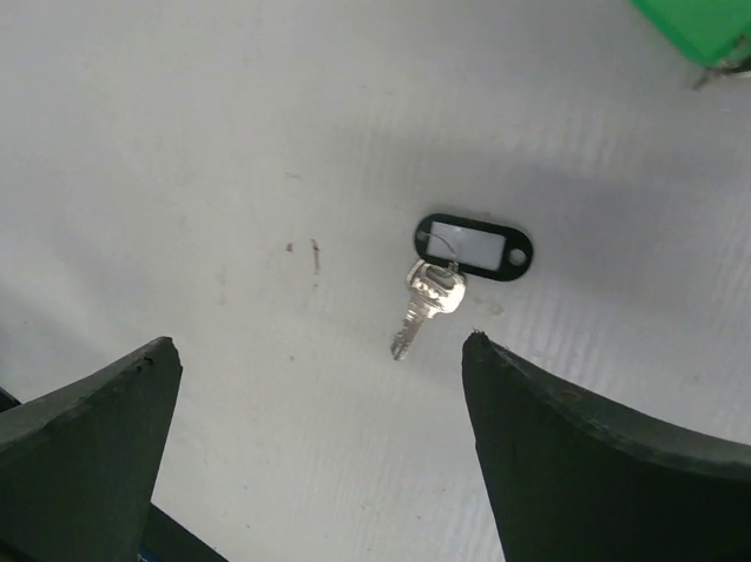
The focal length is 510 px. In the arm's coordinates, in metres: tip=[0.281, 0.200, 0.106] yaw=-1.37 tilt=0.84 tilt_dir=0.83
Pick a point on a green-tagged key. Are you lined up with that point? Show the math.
Green-tagged key: at (717, 26)
Where the gripper would land if lowered vertically: (435, 285)
Gap right in the picture ≈ 0.086 m
Gap up in the picture ≈ 0.092 m
Picture right, in the arm's axes = (cos(yaw), sin(yaw)) = (cos(-1.37), sin(-1.37)) = (0.199, -0.980)
Picture up, in the arm's axes = (-sin(yaw), cos(yaw)) = (0.980, 0.199)
Move = gap right * picture right + gap up * picture up = 0.086 * (0.199, -0.980) + 0.092 * (0.980, 0.199) = (0.107, -0.066) m
Target = tip + move = (0.281, 0.200) + (0.107, -0.066) = (0.388, 0.134) m
Distance to move = sqrt(0.107^2 + (-0.066)^2) = 0.126 m
Lined up (within 0.02 m)? 0.126 >= 0.02, so no
